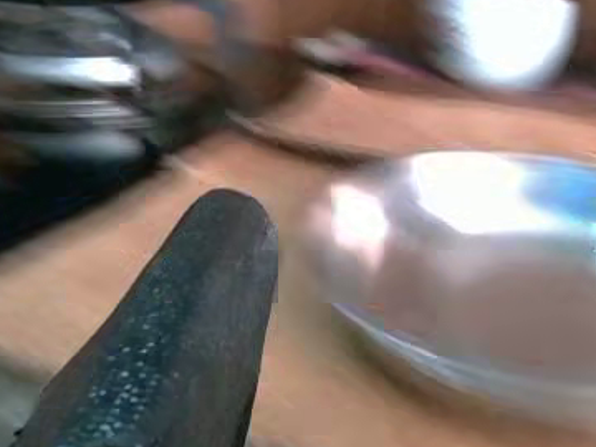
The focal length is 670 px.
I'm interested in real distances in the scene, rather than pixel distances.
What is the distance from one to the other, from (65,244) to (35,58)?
0.224 meters

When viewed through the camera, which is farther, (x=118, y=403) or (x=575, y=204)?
(x=575, y=204)

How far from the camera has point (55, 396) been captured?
0.218ft

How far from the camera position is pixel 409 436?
178mm

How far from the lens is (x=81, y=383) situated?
6.5cm

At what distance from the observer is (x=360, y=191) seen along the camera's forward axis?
11.75 inches

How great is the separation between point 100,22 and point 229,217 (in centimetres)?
44.1

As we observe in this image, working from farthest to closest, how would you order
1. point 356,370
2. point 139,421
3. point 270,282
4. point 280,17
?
point 280,17, point 356,370, point 270,282, point 139,421

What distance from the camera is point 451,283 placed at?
0.253m

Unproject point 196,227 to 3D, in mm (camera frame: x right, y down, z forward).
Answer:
(-13, 0, 90)

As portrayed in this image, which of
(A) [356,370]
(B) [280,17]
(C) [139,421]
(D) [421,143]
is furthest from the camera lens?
(B) [280,17]

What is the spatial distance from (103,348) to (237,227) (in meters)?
0.027

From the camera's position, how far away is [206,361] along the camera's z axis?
0.226 feet

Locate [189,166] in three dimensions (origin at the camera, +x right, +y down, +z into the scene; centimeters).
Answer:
(-5.7, -3.1, 36.6)

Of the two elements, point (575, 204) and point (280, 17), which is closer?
point (575, 204)

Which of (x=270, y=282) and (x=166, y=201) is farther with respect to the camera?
(x=166, y=201)

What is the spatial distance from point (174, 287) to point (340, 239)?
7.98 inches

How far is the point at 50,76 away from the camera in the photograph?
45.7cm

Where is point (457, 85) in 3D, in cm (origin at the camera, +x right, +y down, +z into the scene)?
(13.3, -11.6, 54.5)

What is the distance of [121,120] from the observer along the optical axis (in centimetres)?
45.7

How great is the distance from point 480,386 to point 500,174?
137 millimetres

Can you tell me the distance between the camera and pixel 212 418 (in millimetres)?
70

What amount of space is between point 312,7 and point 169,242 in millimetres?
621
